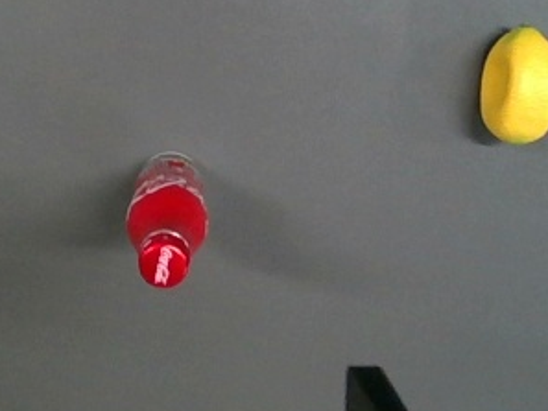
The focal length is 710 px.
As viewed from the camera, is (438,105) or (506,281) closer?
(438,105)

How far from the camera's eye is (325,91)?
56.1cm

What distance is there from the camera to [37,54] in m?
0.52

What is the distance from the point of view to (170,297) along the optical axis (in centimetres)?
59.0

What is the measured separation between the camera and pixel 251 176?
0.57 meters

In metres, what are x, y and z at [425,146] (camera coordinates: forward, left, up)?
(0.582, -0.118, 0.048)

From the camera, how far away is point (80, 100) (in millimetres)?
538

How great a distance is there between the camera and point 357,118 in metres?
0.57

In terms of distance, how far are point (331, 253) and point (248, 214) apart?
0.247 feet

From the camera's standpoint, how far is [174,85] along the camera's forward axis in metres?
0.54

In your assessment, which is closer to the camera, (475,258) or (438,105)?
(438,105)

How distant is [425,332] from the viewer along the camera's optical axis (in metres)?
0.62

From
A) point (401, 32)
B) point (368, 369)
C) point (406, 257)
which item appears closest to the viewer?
point (368, 369)

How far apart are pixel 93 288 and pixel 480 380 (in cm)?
33.4

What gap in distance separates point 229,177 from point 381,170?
4.74 inches

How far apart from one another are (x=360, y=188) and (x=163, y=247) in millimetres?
240

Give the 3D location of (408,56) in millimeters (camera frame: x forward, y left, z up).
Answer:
(562, -103, 117)

